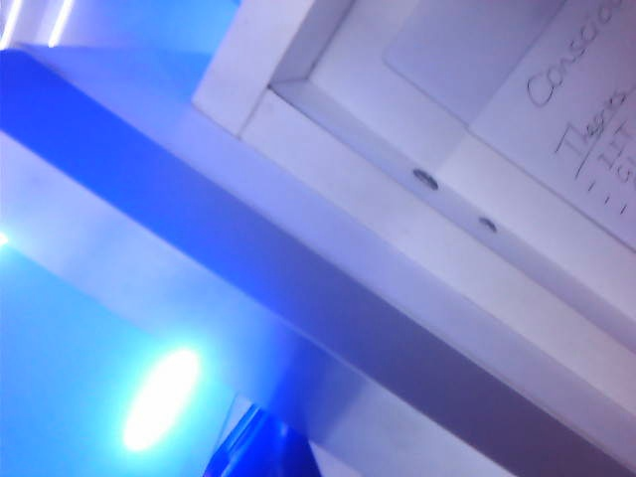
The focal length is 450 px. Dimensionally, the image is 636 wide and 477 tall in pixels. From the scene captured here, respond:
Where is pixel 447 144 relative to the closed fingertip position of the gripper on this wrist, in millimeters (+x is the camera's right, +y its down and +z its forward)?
(63, -77, 101)

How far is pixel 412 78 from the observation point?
0.623ft

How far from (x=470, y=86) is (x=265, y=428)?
0.521 ft

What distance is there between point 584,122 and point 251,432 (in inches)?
7.04

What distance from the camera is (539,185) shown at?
19.6 centimetres

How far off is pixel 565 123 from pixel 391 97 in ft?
0.24

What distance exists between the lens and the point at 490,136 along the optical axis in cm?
19.3

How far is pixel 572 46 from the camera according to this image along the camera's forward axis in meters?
0.18

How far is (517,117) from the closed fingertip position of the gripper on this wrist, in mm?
156

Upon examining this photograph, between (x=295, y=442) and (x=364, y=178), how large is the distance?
0.343 feet

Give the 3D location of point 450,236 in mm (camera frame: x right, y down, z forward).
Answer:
(47, 0, 166)

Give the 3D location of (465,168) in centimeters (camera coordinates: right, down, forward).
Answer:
(6.2, -3.0, 19.8)

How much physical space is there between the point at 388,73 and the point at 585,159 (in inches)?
3.58

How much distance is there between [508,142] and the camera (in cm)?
19.3

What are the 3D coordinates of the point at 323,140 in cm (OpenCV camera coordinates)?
(0.0, -3.5, 16.5)

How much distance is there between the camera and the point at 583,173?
193mm

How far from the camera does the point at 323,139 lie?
0.17 meters

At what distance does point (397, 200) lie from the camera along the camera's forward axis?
0.17 metres

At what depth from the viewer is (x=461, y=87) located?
188 mm

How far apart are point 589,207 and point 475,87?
0.07 meters
